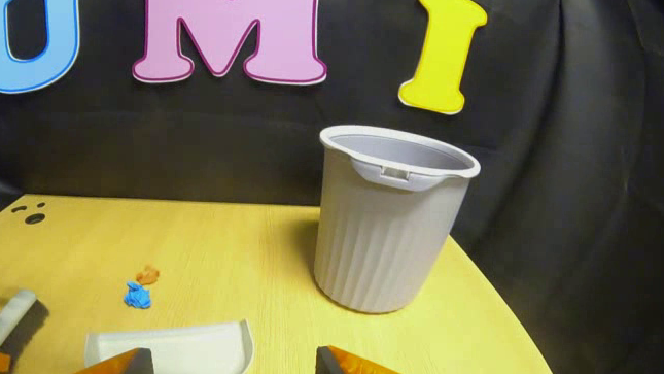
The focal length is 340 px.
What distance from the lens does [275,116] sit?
2.031ft

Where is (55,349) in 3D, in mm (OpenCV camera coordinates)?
(-329, 235, 252)

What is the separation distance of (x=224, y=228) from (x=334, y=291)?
285mm

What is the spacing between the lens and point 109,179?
61.3 cm

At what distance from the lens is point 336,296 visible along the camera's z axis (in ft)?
1.528

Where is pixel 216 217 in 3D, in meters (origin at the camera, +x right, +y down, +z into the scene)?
(-0.241, 0.074, 0.659)

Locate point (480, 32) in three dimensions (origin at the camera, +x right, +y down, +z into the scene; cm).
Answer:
(33.5, -35.5, 56.5)

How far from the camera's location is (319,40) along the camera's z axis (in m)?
0.549

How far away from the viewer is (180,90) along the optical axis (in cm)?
54.6

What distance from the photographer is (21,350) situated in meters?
0.223

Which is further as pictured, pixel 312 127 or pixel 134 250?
pixel 312 127

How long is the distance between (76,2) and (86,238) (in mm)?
538

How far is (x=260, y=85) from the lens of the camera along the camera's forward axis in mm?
576

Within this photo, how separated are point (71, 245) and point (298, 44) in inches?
23.65

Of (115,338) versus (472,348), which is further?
(472,348)

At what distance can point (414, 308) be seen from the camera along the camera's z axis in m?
0.486

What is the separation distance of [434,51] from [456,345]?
1.882 feet

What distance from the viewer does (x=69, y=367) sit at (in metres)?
0.240

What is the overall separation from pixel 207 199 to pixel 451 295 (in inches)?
21.79

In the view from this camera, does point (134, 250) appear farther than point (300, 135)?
No

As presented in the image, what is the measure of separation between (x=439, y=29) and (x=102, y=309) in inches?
31.25
